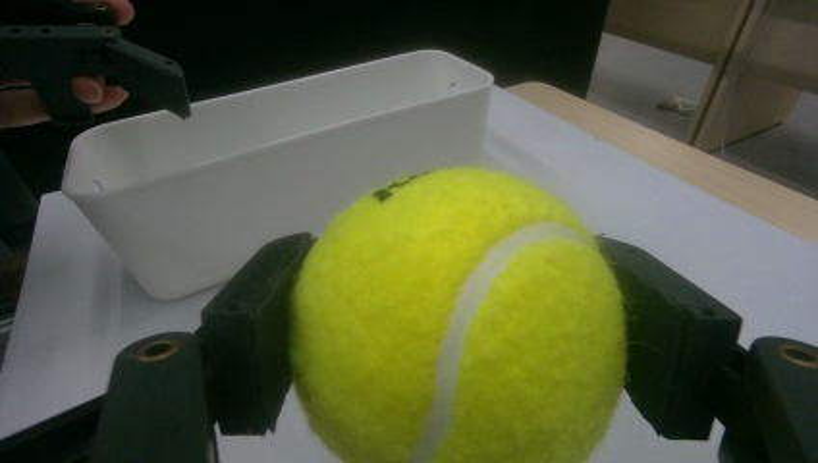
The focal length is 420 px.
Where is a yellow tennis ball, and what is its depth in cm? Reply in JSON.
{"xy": [458, 319], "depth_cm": 6.0}
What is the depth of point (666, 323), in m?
0.070
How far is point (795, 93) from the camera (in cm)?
171.2
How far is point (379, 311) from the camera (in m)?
0.062
